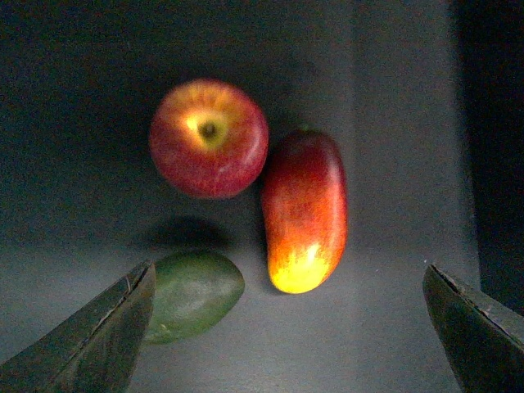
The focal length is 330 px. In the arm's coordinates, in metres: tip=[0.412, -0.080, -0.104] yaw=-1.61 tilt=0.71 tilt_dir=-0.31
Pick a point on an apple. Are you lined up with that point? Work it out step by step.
Apple: at (208, 133)
Spot straight below the gripper: (237, 262)
Gap right in the picture: about -0.022 m
Gap up in the picture: about 0.065 m
Picture right, in the arm's axes = (cos(yaw), sin(yaw)) = (cos(-1.61), sin(-1.61)) = (-0.039, -0.999)
Picture up, in the arm's axes = (-sin(yaw), cos(yaw)) = (0.999, -0.039)
Move = gap right * picture right + gap up * picture up = -0.022 * (-0.039, -0.999) + 0.065 * (0.999, -0.039) = (0.066, 0.019) m
Goal = tip + move = (0.412, -0.080) + (0.066, 0.019) = (0.478, -0.061) m
Length of the move = sqrt(0.066^2 + 0.019^2) = 0.069 m
Lined up (within 0.02 m)? 0.069 >= 0.02, so no
